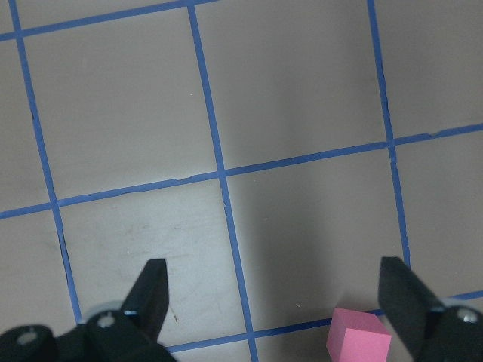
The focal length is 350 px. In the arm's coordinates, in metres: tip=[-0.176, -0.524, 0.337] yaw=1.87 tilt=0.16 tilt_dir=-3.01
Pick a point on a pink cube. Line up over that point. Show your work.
Pink cube: pixel (359, 338)
Spot straight below the gripper: (255, 196)
Error right in the picture ≈ 0.128 m
Error up in the picture ≈ -0.180 m
Picture right, in the arm's axes = (cos(yaw), sin(yaw)) = (cos(1.87), sin(1.87)) = (-0.295, 0.956)
Picture up, in the arm's axes = (-sin(yaw), cos(yaw)) = (-0.956, -0.295)
Move = error right × picture right + error up × picture up = 0.128 × (-0.295, 0.956) + (-0.180) × (-0.956, -0.295) = (0.134, 0.175) m
Target = tip + move = (-0.176, -0.524) + (0.134, 0.175) = (-0.042, -0.349) m
Length of the move = √(0.134² + 0.175²) = 0.220 m
Lined up before the move (within 0.02 m)? 0.220 ≥ 0.02, so no
